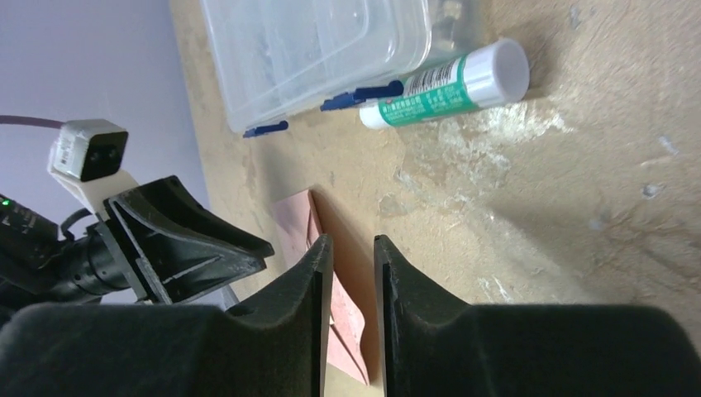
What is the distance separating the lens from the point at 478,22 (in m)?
0.128

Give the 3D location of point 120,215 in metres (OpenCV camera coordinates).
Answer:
(-0.179, 0.009, 0.269)

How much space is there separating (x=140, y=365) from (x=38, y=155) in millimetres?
711

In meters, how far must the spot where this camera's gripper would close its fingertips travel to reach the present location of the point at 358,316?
0.136

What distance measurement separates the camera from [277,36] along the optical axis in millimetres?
182

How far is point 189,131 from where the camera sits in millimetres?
662

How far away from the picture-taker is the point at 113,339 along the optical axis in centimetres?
3.2

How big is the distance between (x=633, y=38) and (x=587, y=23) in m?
0.013

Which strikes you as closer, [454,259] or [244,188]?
[454,259]

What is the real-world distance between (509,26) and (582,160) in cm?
5.0

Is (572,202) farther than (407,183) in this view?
No

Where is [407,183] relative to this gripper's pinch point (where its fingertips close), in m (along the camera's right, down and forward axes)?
(0.028, -0.036, 0.036)

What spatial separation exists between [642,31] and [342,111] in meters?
0.152

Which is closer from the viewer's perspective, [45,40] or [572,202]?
[572,202]

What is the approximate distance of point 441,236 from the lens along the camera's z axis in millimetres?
174

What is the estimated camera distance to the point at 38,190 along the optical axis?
56.4cm

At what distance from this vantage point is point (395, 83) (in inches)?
5.38

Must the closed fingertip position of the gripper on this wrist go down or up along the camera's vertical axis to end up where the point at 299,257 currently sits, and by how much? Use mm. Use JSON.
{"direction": "down", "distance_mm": 25}

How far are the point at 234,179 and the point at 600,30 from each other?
0.447 metres

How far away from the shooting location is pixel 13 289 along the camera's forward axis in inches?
11.49

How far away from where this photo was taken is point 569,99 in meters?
0.110

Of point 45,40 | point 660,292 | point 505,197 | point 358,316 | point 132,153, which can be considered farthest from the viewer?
point 132,153

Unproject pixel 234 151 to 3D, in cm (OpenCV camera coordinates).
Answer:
(-15.2, -6.4, 44.4)

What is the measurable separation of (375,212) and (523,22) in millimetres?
127

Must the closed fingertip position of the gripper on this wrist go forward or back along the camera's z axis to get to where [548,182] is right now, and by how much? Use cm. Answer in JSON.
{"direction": "back", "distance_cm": 2.6}

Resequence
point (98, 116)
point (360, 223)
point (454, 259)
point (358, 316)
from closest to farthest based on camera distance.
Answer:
point (454, 259)
point (360, 223)
point (358, 316)
point (98, 116)

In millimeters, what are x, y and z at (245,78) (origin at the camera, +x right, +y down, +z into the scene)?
(-70, -79, 224)
